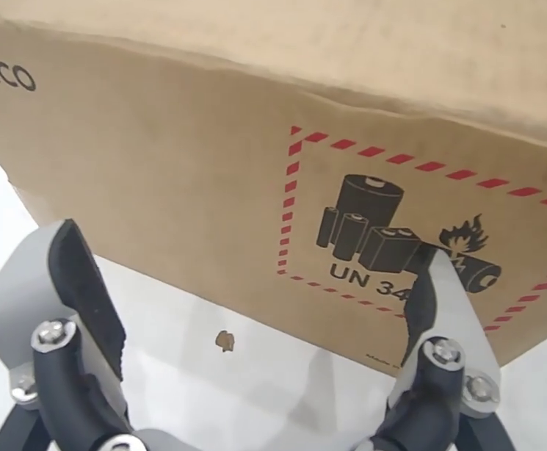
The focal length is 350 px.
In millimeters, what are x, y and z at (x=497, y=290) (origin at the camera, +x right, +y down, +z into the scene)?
(77, 22, 124)

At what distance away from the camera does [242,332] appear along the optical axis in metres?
0.21

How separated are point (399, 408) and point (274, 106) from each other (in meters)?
0.08

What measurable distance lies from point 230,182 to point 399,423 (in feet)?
0.30

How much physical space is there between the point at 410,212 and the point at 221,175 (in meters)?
0.07

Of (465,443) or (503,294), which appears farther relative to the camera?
(503,294)

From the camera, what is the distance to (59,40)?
111mm

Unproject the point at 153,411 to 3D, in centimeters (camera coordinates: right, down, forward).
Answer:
(-6.6, 10.3, 18.6)

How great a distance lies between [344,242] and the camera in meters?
0.13

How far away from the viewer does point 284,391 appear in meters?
0.20

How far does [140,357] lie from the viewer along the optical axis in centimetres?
20.3

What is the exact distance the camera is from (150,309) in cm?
22.1

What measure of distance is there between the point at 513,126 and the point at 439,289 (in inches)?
1.81

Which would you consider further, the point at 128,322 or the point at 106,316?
the point at 128,322

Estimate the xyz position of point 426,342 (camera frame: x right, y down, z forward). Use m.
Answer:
(0.037, 0.028, 0.086)

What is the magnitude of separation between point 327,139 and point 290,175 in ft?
0.06

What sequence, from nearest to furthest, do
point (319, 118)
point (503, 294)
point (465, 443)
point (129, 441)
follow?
point (129, 441), point (465, 443), point (319, 118), point (503, 294)

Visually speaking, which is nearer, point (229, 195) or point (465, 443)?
point (465, 443)

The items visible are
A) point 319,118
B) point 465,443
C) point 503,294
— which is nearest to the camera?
point 465,443

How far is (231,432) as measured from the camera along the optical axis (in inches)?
7.16

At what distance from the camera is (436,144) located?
0.306 ft

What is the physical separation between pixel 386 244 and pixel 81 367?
0.330ft

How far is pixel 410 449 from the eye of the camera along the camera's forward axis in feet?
0.21
